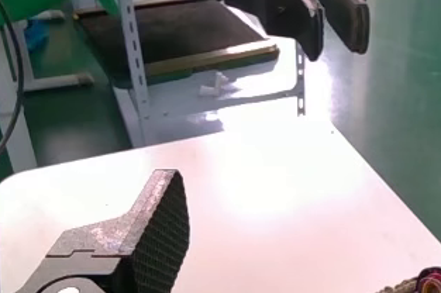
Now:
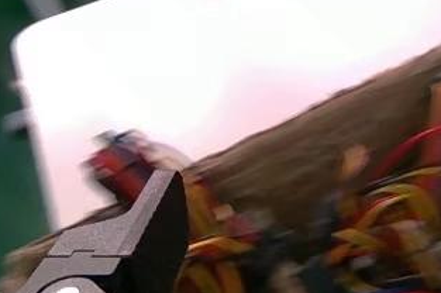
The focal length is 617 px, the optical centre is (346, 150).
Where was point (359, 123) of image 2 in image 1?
out of view
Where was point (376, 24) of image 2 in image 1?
[332, 217]
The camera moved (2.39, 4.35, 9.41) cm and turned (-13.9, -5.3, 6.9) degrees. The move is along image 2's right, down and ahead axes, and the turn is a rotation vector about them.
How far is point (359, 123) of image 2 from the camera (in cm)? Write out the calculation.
Same point in image 1: out of view, so can't triangulate
Depth by eye ≈ 34.6 cm
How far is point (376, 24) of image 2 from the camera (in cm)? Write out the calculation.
Same point in image 1: (332, 217)
Lens distortion: small
Corrected for the turn = (332, 217) rotated by (13.9, 5.3, -6.9) degrees = (388, 65)
Shift in y = 65 - 24 = 41 px
Pixels from centre = 65 - 150 = -85 px
Depth = (focal length · move down - pixels from centre · move ahead) / shift = (617 · 4.35 - (-85) · 9.41) / 41 = (2683.95 - (-799.85)) / 41 = 3483.8 / 41 = 85.0 cm
